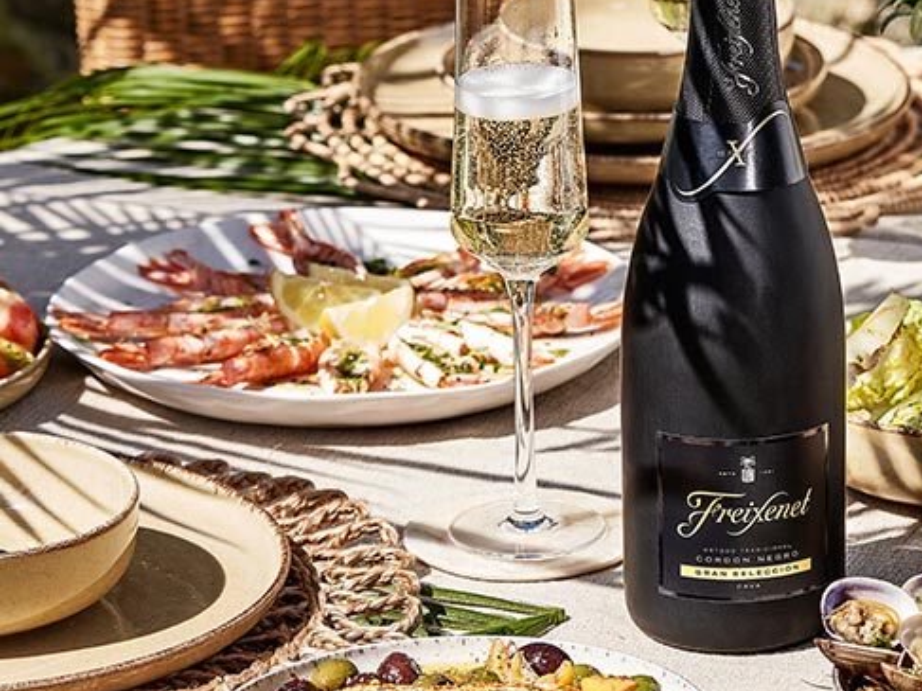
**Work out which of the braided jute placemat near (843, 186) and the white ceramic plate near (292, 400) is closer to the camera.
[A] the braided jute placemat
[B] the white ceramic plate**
[B] the white ceramic plate

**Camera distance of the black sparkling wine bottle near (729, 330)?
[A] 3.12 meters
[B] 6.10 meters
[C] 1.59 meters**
[C] 1.59 meters

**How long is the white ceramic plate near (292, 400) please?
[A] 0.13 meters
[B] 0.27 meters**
[B] 0.27 meters

